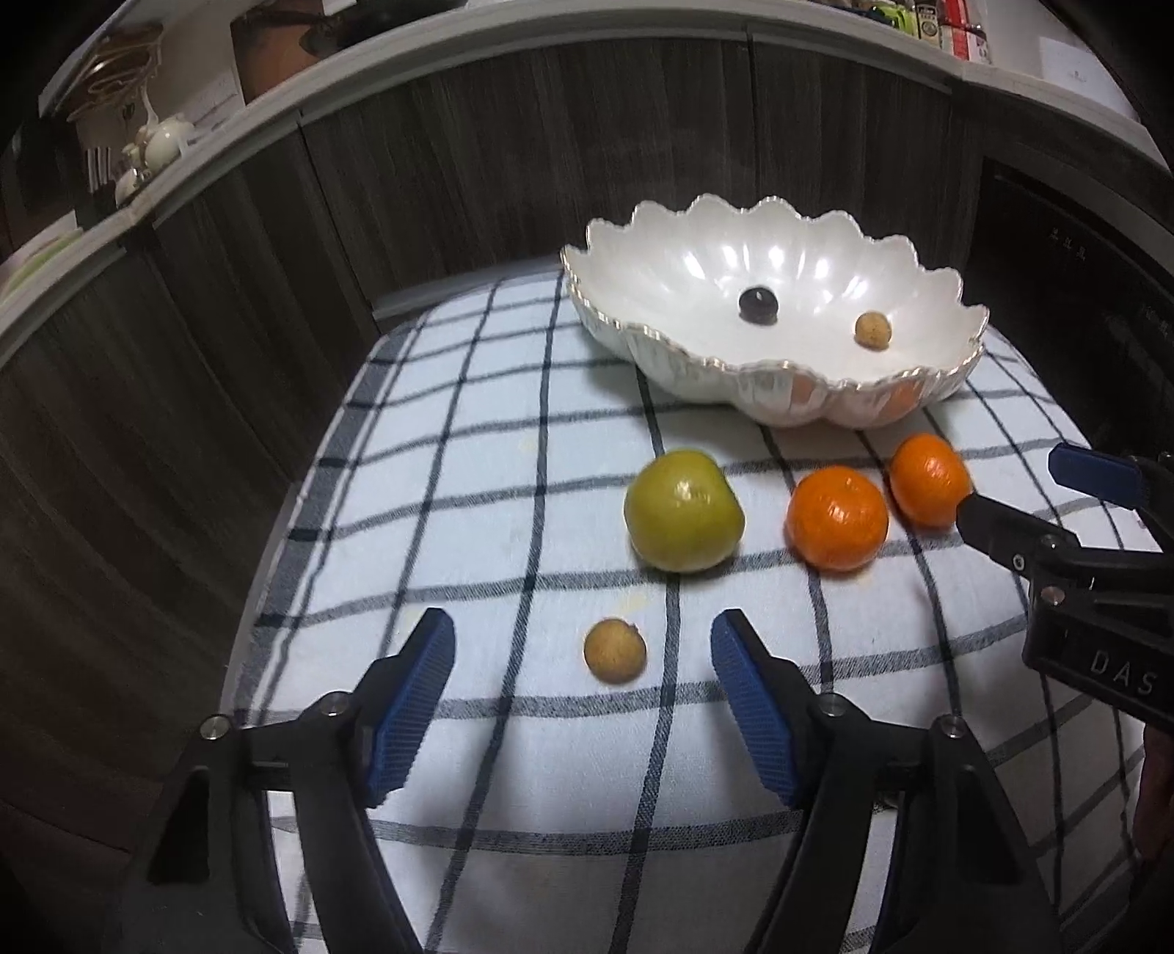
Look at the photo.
Q: Which way in the image, up or down, should the robot move the checked cloth at (x=470, y=470) to put it at the small tan fruit at (x=615, y=652)?
a: up
b: down
A: b
Q: The checked cloth at (x=470, y=470) doesn't move. Which way, right or left, does the green apple need to travel in the image to reach it?
a: right
b: left
A: b
Q: pick one, left or right: which side of the checked cloth at (x=470, y=470) is the white scalloped bowl at (x=778, y=397) on in the picture?
a: left
b: right
A: b
Q: Can you tell me if the small tan fruit at (x=615, y=652) is narrow enough for a gripper that opens to 0.05 meters?
a: No
b: Yes
A: b
